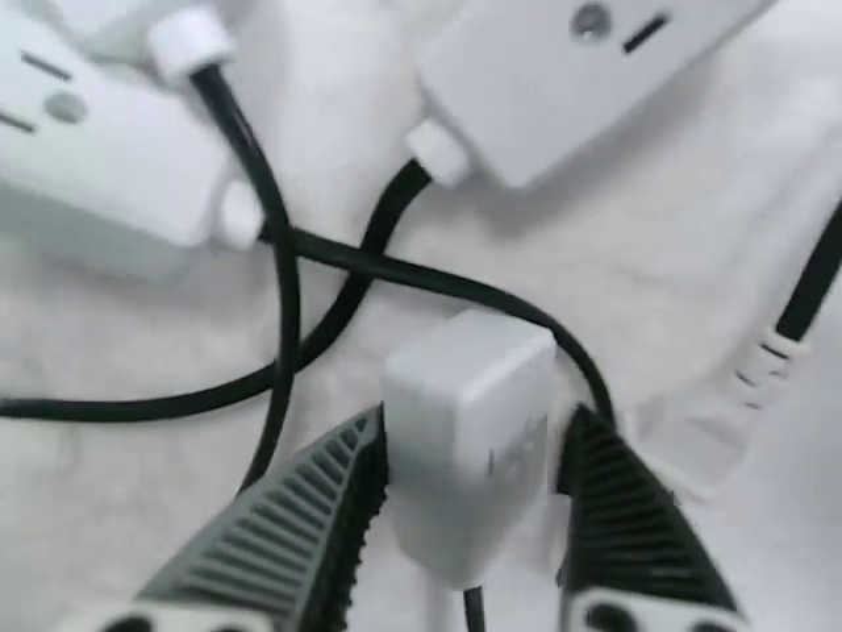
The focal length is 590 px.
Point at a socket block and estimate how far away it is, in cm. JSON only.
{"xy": [459, 389], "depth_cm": 9.6}
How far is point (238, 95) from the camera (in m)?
0.111
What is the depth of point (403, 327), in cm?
12.7
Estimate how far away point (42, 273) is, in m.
0.124
